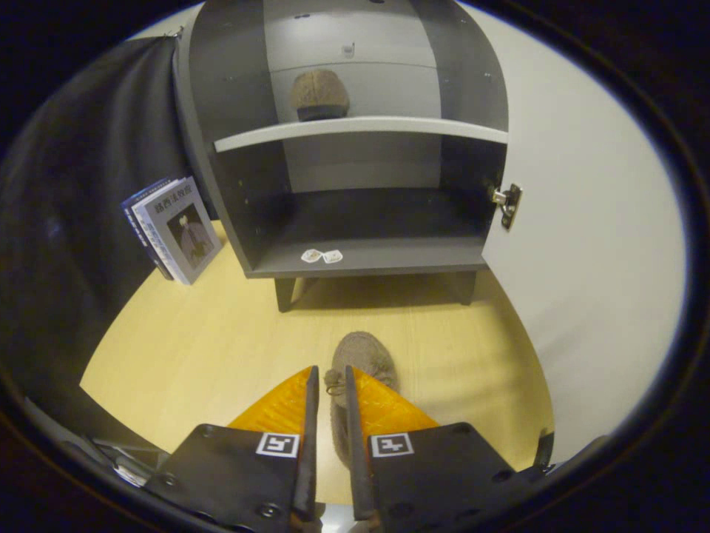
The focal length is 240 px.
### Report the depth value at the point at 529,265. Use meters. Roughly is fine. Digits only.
0.20

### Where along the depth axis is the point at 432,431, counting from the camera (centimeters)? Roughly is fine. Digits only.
6

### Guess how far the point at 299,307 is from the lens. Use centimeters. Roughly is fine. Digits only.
39

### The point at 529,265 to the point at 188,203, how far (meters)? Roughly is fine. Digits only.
0.60

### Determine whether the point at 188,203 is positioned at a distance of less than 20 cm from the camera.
Nope

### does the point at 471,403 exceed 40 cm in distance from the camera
Nope

